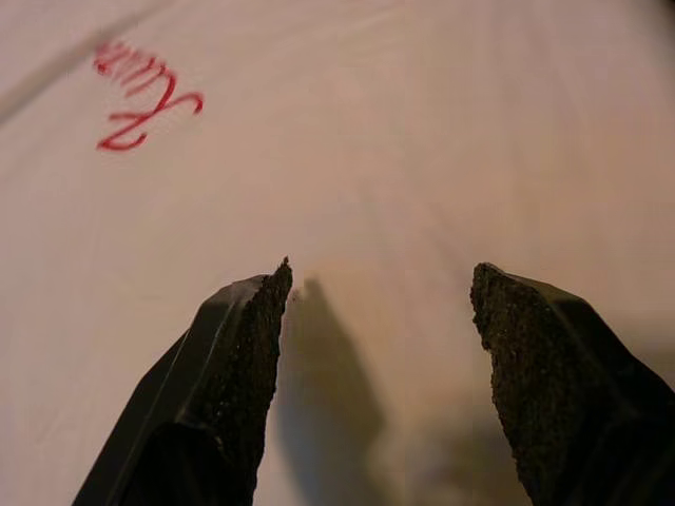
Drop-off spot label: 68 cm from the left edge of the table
What's the straight distance from point (396, 272) over to the red writing near (155, 108)? Round it. -> Approximately 15 centimetres
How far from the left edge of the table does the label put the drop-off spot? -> The label puts it 68 cm from the left edge of the table.
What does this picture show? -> It shows two dark gripper fingers with rough inner surfaces held over a pale surface that has red writing on it.
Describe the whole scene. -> A pale, cloth-like surface fills most of the view, with a red handwritten scribble near the upper left. Two dark gripper fingers with rough, worn-looking inner faces reach in from the bottom, with an open gap between them. The light is warm and dim, and a soft shadow falls on the surface between the fingers.
What distance separates point (445, 186) from the camera? Round it. -> Approximately 14 centimetres
